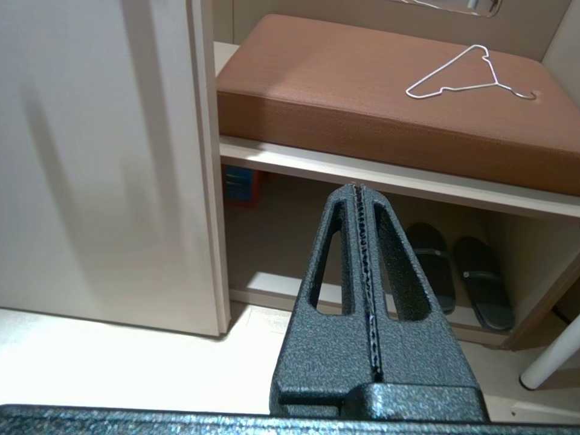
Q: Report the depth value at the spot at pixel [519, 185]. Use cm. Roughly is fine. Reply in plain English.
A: I'd say 65 cm.
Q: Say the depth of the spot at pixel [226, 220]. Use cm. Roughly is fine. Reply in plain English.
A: Maybe 106 cm.
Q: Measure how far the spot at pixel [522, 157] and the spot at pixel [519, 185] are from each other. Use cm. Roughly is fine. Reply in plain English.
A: Somewhere around 6 cm.
